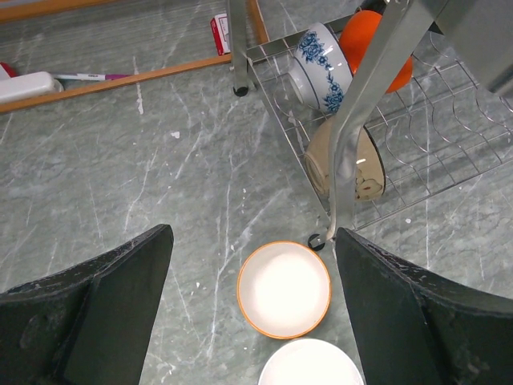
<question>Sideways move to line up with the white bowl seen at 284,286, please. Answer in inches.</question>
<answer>1.4 in right.</answer>
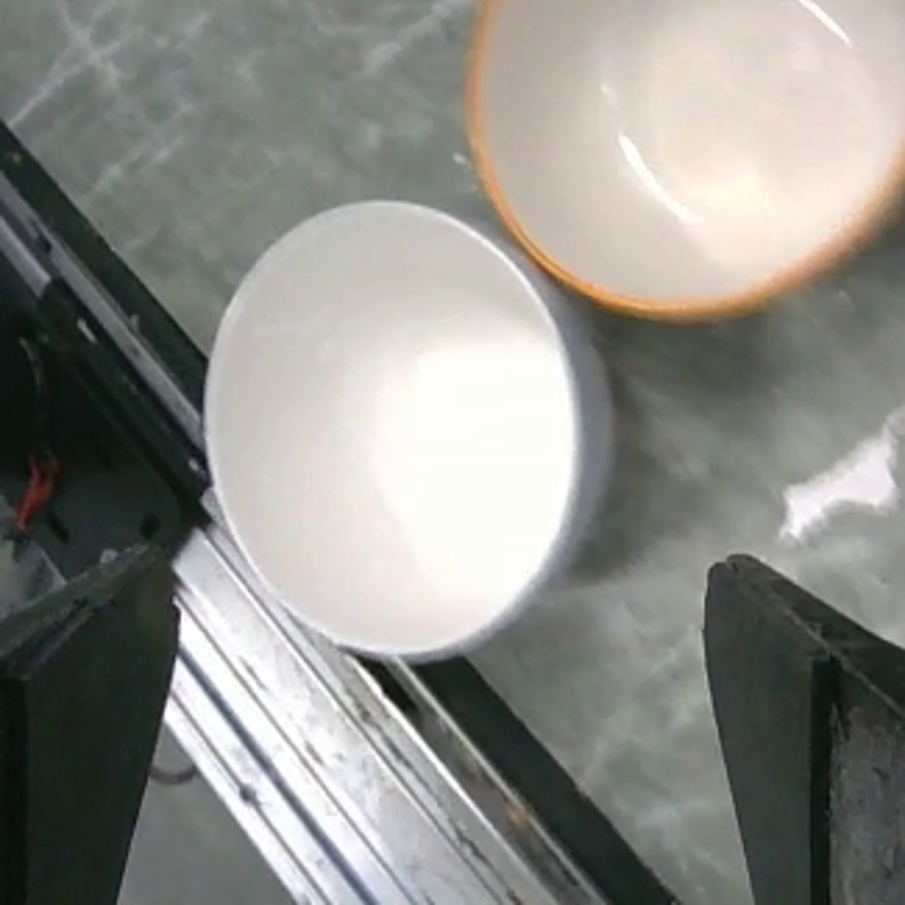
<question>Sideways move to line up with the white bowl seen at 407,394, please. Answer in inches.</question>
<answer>0.7 in left.</answer>
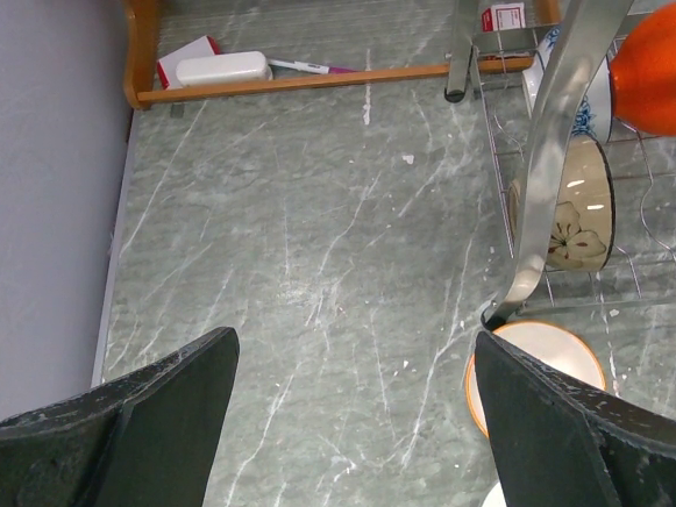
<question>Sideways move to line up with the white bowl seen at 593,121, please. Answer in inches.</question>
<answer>7.5 in right.</answer>
